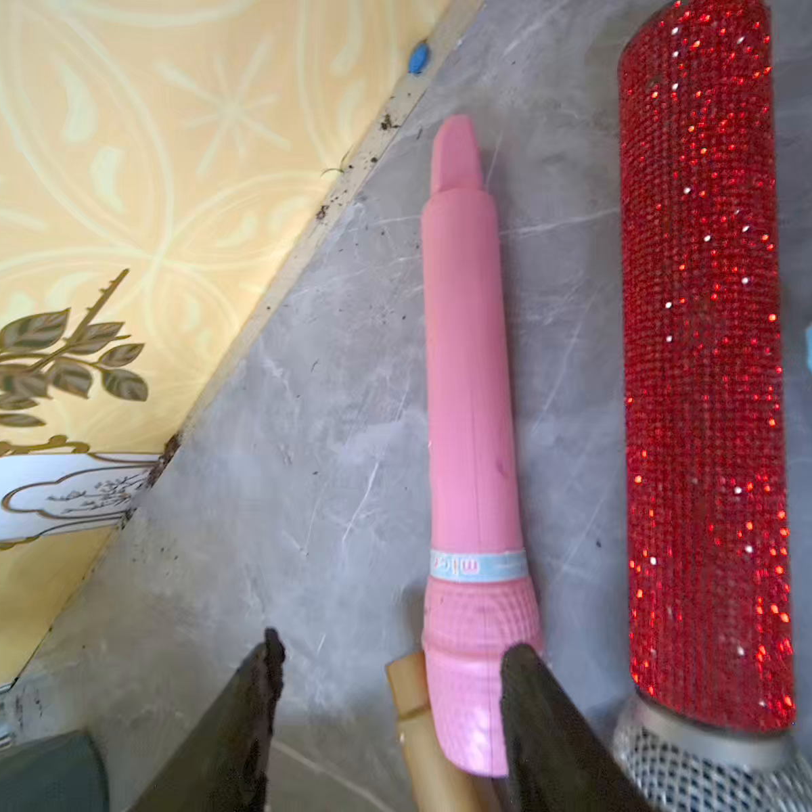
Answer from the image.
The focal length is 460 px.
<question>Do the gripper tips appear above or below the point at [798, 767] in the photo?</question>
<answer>Above</answer>
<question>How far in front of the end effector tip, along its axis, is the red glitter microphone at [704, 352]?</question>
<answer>About 5.1cm</answer>
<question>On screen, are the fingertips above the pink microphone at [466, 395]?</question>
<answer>Nope</answer>
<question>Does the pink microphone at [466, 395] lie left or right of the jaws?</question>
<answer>Right</answer>
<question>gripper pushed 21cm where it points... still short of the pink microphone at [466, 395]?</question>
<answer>Nope</answer>
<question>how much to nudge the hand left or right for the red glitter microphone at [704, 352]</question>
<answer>Right 8.4cm</answer>
